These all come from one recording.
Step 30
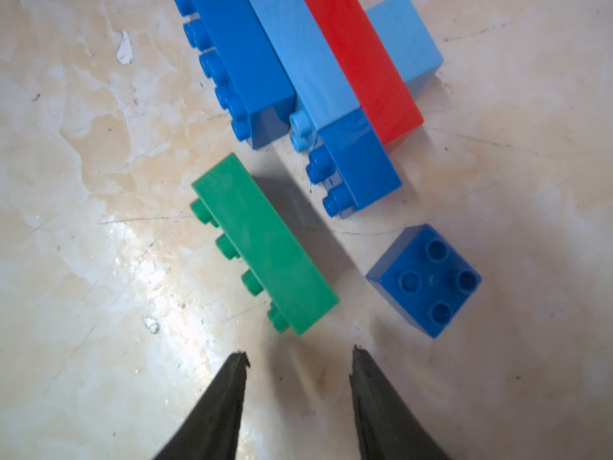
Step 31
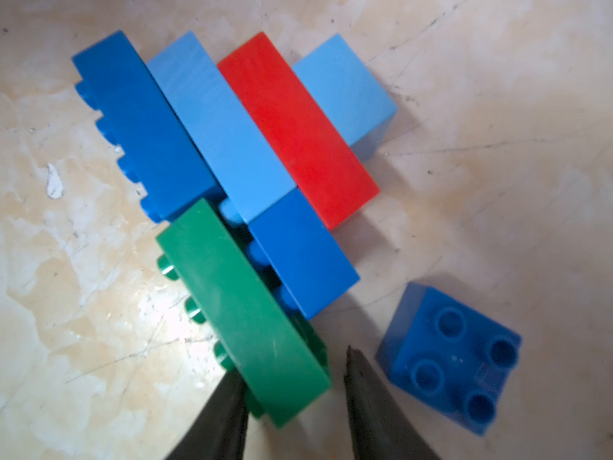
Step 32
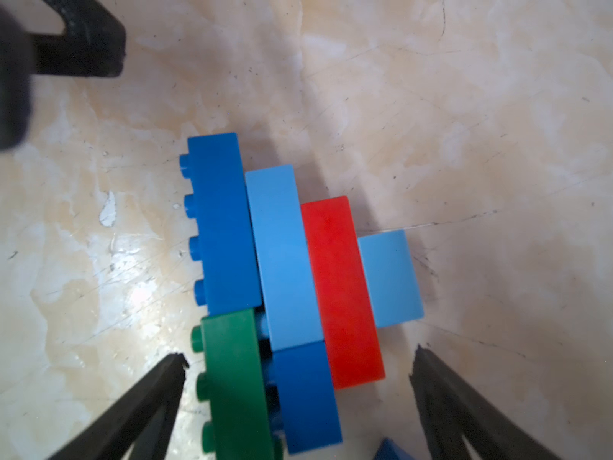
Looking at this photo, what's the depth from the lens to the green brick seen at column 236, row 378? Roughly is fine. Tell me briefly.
Approximately 0.09 metres.
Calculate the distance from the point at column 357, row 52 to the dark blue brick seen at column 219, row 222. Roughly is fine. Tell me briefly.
Around 0.12 metres, point to point.
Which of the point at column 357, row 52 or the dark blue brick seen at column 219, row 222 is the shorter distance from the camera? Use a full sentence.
The dark blue brick seen at column 219, row 222 is the nearer one.
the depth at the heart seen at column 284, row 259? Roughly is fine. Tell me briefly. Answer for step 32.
About 0.10 metres from the camera.
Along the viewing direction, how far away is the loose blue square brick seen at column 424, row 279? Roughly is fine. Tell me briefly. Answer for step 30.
Its depth is about 0.11 metres.
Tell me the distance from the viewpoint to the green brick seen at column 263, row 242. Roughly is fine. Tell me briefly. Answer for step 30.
Around 0.10 metres.
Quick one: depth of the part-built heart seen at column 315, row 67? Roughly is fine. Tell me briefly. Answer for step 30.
Roughly 0.10 metres.
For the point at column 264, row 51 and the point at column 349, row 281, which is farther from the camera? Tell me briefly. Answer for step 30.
The point at column 349, row 281 is farther.
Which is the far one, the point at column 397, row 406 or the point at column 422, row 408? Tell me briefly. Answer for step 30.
The point at column 422, row 408, I'd say.
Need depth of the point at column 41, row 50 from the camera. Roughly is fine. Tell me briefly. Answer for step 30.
That's 0.12 metres.
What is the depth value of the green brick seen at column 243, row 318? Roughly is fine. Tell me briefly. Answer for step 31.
It's about 0.08 metres away.
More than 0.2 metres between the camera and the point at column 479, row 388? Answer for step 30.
No.
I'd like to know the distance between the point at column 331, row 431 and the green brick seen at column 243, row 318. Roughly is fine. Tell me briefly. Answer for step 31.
About 0.06 metres.
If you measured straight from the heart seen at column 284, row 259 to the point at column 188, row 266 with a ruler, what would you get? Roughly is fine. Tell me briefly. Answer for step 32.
Around 0.06 metres, point to point.
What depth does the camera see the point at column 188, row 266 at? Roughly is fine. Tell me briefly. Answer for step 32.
About 0.12 metres.
